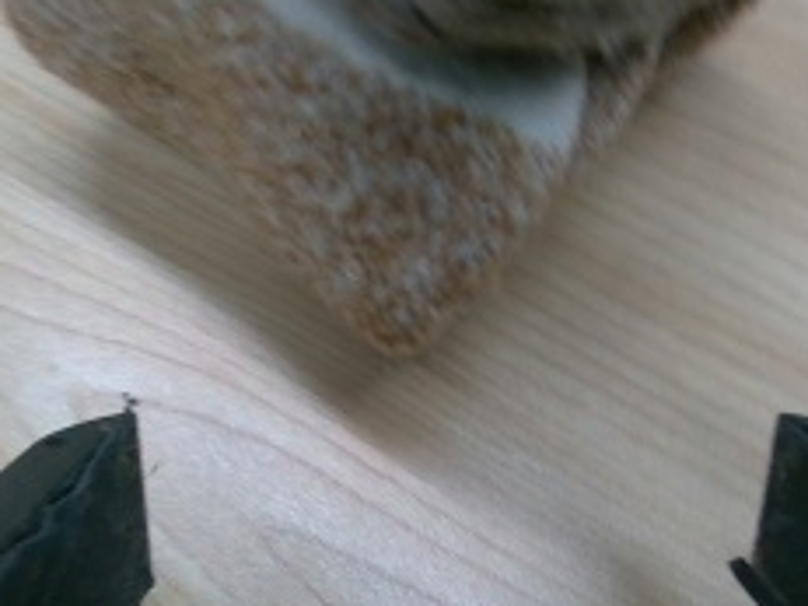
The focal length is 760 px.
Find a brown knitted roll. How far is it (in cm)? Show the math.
Location: (397, 148)
Edges: (384, 33), (384, 348)
Size in pixels = 348 − 33 = 315 px
Actual size ≈ 4.1 cm
Distance from the camera = focal length × actual size / size in pixels = 760 × 4.1 / 315 = 9.9 cm
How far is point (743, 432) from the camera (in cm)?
13.1
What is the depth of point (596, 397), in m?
0.13
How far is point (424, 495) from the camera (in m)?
0.12
